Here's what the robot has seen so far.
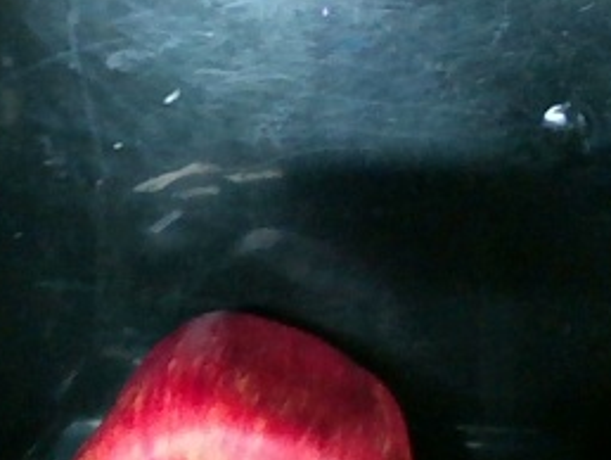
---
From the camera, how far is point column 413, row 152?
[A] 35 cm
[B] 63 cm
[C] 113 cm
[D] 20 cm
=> [D]
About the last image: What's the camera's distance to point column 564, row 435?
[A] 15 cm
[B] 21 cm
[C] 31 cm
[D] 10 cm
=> [B]
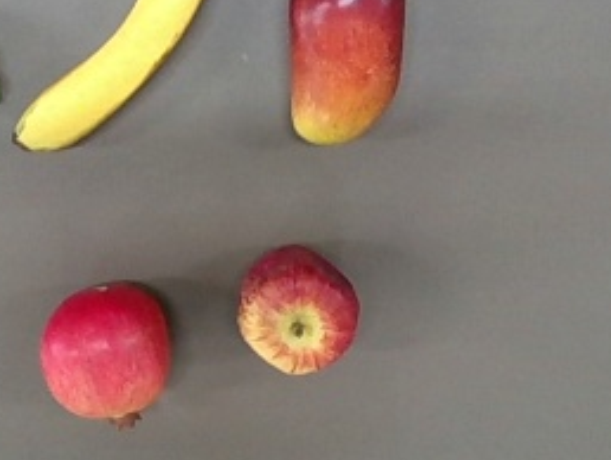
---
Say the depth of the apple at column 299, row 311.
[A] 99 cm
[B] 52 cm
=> [B]
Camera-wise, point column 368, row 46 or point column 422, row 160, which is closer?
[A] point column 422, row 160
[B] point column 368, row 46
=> [B]
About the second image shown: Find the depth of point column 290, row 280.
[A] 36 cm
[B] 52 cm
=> [B]
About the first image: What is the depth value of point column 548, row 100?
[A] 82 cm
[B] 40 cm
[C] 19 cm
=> [C]
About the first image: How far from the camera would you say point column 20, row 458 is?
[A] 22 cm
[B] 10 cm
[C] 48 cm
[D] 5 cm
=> [A]
